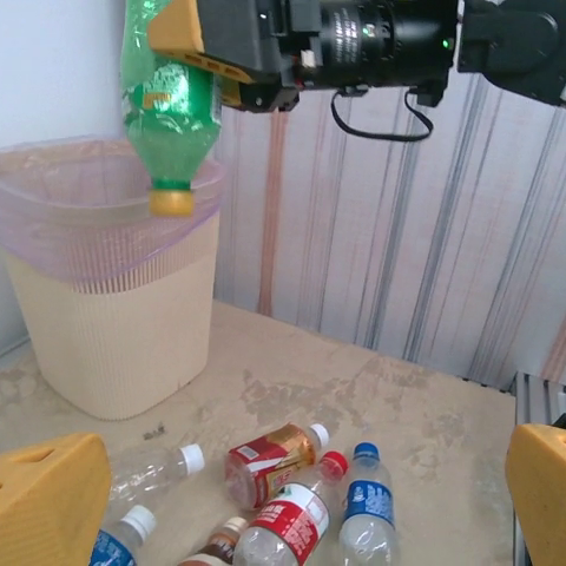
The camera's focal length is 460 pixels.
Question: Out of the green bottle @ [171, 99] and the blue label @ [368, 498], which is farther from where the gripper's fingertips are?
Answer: The blue label.

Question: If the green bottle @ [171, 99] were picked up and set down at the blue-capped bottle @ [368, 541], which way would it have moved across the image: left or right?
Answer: Right.

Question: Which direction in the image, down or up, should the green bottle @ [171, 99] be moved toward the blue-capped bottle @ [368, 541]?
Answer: Down.

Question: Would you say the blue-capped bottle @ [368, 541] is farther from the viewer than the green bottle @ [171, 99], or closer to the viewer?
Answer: Farther.

